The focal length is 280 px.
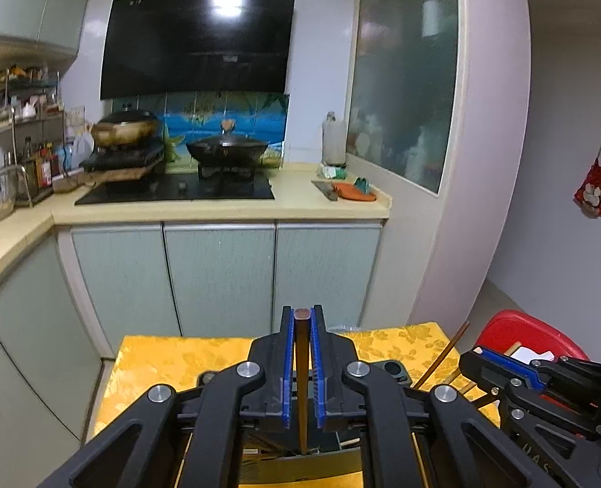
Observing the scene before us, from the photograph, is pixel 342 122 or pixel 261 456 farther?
pixel 342 122

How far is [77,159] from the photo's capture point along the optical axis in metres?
0.971

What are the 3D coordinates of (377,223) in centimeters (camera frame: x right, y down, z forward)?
(27.4, -7.4, 97.4)

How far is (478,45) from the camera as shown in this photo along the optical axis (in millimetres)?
485

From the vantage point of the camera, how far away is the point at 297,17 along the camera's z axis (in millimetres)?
1039

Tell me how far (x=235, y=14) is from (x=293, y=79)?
1.425 feet

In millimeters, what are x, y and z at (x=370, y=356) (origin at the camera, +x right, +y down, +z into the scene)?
(130, 210, 484)

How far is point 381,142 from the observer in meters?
1.016

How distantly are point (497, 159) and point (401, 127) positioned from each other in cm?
34.9

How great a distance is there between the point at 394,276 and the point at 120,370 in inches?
33.31

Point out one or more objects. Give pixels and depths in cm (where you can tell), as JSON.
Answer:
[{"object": "dark brown chopstick", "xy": [301, 382]}, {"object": "dark green utensil holder", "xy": [299, 462], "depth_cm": 21.8}]

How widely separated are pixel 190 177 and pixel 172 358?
2.770ft

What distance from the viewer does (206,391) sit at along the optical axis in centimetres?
6.9

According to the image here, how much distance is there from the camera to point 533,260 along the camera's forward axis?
4.928 feet

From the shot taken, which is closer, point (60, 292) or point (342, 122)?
point (60, 292)

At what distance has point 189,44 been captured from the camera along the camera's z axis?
0.897 meters

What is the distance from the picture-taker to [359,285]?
1087 millimetres

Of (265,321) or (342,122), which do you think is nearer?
(265,321)
